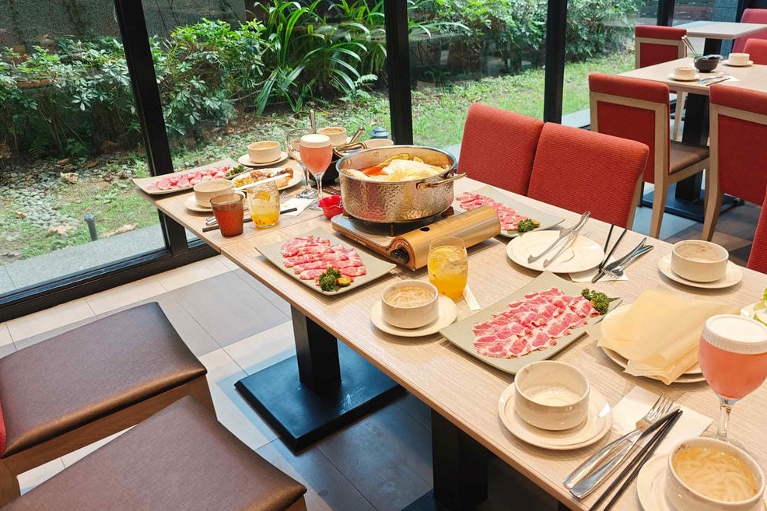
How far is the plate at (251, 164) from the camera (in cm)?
204.1
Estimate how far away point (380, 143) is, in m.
1.964
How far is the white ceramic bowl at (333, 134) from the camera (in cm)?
214.8
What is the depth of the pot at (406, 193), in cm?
144.2
